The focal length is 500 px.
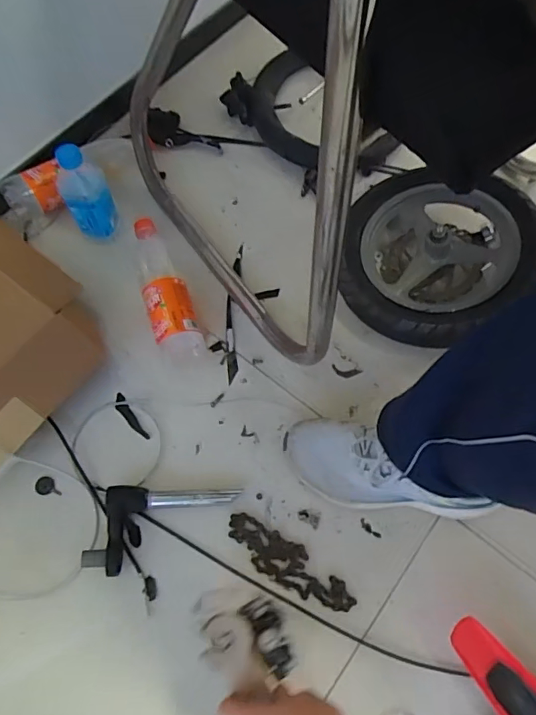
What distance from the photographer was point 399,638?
23.23 inches

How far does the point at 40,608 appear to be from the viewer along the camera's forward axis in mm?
580

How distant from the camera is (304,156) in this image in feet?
2.741

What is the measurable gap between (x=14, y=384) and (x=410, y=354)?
21.13 inches

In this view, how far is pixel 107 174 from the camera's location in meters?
0.767

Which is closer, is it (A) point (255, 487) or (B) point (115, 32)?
(A) point (255, 487)

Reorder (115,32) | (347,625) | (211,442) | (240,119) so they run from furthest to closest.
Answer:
(240,119) > (115,32) > (211,442) > (347,625)

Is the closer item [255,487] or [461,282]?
[255,487]

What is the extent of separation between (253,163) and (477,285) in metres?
0.418

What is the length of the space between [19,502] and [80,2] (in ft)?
2.282

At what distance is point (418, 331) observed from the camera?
2.185 ft

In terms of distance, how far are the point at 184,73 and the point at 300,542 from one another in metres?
0.783

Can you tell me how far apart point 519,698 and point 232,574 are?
13.81 inches

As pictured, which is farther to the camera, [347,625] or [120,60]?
[120,60]

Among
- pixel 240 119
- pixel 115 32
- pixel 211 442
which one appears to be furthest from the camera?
pixel 240 119

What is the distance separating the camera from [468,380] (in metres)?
0.324

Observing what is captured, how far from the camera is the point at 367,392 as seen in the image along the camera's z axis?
70.5 cm

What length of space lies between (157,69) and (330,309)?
409mm

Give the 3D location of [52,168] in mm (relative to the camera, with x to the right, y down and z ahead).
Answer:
(-320, -280, 735)

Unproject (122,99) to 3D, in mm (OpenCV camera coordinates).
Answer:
(-242, -429, 824)

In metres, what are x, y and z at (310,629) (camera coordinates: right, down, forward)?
(0.051, 0.321, 0.587)

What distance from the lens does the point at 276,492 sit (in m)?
0.652

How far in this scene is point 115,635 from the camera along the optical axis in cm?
58.8
